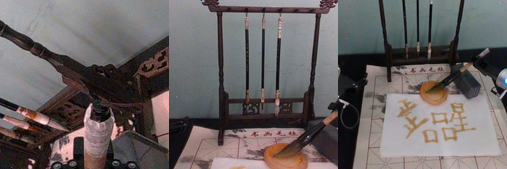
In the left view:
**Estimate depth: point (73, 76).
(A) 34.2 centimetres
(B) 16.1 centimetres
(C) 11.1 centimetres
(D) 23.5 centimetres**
D

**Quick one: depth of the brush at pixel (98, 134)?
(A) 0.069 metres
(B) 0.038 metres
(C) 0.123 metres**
C

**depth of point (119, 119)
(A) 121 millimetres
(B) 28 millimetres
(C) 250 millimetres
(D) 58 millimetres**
C

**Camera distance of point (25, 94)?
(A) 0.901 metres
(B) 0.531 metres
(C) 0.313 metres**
B

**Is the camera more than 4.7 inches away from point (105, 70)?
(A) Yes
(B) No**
A

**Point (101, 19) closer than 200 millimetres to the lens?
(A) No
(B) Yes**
A

